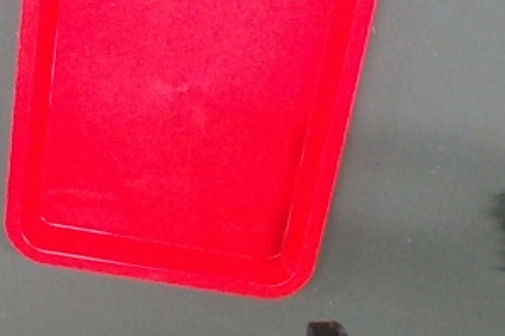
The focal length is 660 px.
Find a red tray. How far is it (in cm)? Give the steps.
Position in the image: (196, 78)
Edge pixels: (17, 53), (355, 103)
Span in the image = sqrt((355 - 17)**2 + (103 - 53)**2) = 342 px
Actual span ~ 26.9 cm
Depth = focal length * actual span / span in the image = 660 * 26.9 / 342 = 51.9 cm
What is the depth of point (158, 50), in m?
0.538
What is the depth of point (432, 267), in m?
0.577
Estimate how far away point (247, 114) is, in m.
0.548
